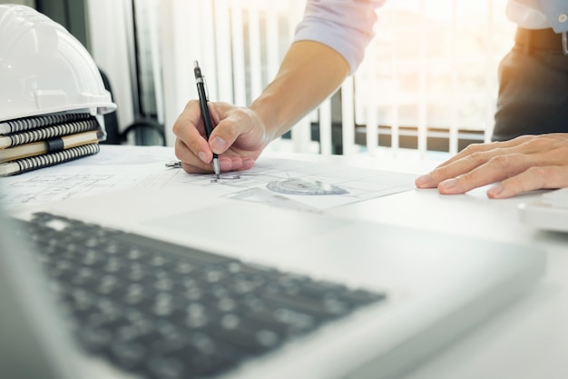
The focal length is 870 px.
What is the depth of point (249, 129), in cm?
103.4
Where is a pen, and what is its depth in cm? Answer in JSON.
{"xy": [205, 111], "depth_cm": 101.8}
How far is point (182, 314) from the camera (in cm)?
54.3
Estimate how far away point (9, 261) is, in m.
0.46
